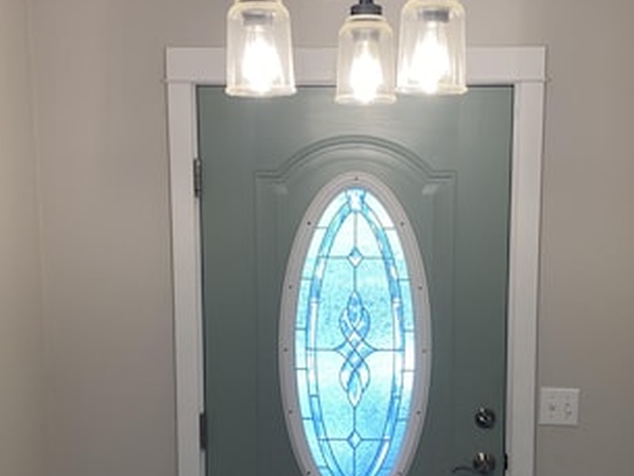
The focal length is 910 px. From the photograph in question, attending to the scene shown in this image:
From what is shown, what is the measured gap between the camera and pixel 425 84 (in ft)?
4.80

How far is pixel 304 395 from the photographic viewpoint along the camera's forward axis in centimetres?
274

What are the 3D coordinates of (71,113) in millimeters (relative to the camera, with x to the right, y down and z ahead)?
(-708, -356, 2725)

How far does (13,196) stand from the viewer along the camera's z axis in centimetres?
254

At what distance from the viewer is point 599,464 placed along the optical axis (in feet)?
8.79

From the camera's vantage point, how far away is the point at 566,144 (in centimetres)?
266

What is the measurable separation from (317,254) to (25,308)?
84 cm

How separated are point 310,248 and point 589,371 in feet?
3.01

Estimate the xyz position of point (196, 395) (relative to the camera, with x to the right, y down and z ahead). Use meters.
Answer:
(-0.36, 0.48, 2.74)

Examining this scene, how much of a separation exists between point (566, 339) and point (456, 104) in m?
0.77

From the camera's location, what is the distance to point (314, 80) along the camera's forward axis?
2.67m

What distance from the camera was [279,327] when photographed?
273 centimetres

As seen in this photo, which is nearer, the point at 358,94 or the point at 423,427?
the point at 358,94

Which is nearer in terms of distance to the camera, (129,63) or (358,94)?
(358,94)

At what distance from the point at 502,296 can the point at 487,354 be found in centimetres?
18

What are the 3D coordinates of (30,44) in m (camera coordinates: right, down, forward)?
(-0.82, -0.55, 2.71)

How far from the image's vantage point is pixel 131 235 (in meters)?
2.74

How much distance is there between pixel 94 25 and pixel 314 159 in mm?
730

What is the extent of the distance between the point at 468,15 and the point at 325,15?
0.41m

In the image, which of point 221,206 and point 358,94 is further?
point 221,206

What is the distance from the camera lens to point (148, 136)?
2.72m
